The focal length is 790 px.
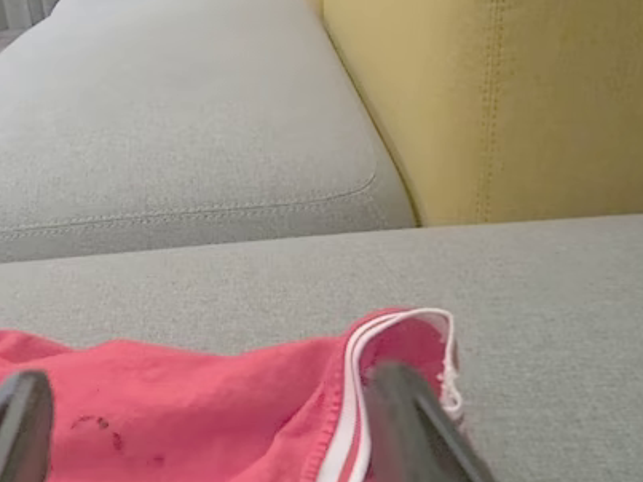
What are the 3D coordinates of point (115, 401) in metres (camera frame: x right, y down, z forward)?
(-0.071, 0.055, 0.260)

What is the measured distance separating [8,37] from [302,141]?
320.1 centimetres

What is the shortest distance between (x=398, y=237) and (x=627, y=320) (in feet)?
0.49

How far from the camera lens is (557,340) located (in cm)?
36.2

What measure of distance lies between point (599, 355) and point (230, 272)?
192 millimetres

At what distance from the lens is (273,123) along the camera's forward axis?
2.499 feet

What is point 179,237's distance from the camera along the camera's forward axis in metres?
0.64

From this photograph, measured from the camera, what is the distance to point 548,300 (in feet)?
1.30

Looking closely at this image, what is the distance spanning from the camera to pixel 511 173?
24.05 inches

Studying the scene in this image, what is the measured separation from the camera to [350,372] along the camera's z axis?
0.856ft

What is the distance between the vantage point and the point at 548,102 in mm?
582

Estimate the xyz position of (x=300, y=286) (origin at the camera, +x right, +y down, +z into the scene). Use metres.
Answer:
(-0.012, 0.024, 0.418)

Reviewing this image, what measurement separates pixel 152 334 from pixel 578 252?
0.770 ft

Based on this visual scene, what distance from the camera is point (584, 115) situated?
58.2 centimetres

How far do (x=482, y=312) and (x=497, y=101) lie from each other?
0.25 metres

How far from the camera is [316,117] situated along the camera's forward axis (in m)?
0.80

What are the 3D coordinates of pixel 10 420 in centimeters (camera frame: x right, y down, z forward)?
(-3.8, 2.2, 9.0)

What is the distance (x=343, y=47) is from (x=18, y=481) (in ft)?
3.73
